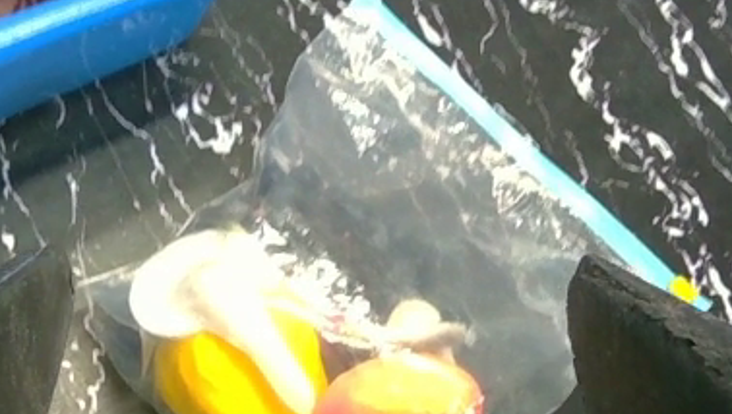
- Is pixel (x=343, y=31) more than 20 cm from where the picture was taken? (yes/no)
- Yes.
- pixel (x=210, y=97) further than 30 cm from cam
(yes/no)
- Yes.
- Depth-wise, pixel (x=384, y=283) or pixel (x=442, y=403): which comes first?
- Pixel (x=442, y=403).
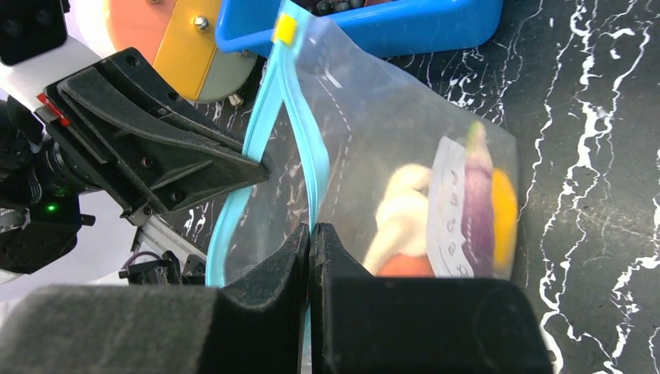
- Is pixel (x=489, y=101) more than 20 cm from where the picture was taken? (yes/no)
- Yes.
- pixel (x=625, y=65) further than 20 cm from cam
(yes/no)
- Yes.
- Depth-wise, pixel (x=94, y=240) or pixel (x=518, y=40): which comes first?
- Pixel (x=518, y=40).
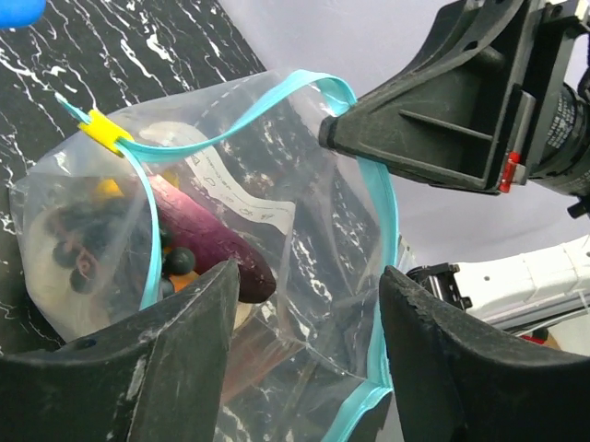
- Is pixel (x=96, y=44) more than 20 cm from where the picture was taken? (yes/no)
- Yes.
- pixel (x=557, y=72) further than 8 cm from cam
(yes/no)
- Yes.
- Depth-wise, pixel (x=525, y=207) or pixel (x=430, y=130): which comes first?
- Pixel (x=430, y=130).
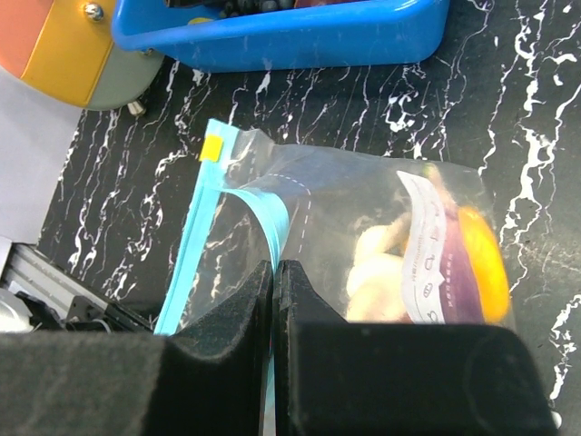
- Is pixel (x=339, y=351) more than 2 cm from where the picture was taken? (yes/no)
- Yes.
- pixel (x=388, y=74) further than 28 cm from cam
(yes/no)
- Yes.
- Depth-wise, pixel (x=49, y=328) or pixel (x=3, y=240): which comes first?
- Pixel (x=49, y=328).
